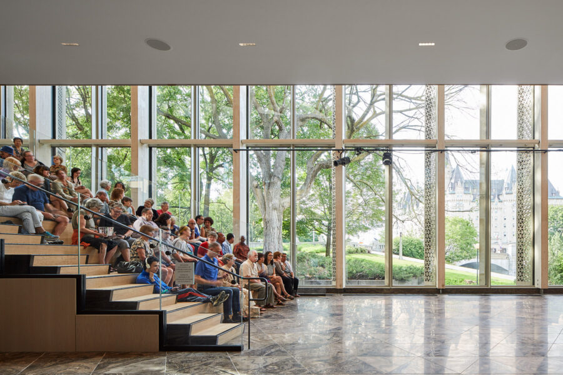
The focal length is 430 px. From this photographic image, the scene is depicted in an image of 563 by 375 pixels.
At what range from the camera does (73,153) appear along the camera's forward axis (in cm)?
995

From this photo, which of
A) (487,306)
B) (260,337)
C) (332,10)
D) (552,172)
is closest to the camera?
(332,10)

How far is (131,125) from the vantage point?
12.2 meters

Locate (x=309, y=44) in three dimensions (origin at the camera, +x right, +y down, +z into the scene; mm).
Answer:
(315, -1580, 4703)

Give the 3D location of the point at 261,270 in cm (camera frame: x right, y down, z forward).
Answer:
(-47, 192, 986)

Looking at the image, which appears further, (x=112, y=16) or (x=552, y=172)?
(x=552, y=172)

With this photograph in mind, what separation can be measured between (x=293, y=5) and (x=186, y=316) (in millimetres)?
3930

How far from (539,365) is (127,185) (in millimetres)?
7494

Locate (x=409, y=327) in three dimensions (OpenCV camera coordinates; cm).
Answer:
(211, 232, 702)

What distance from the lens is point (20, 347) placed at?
5.06m

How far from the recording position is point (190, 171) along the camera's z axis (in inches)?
483

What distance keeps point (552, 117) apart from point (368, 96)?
17.3ft

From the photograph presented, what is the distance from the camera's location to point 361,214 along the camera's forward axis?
12.2m

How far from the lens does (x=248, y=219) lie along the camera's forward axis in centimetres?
1221

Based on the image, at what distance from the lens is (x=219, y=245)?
22.5 feet

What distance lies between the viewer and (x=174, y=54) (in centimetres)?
504

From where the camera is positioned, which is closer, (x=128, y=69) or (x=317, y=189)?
(x=128, y=69)

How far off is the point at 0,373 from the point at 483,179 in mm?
12027

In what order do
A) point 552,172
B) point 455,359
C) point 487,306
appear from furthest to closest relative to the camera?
point 552,172 → point 487,306 → point 455,359

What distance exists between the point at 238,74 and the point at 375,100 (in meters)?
7.76

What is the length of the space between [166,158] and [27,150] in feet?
17.4

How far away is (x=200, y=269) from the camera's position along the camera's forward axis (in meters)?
5.61
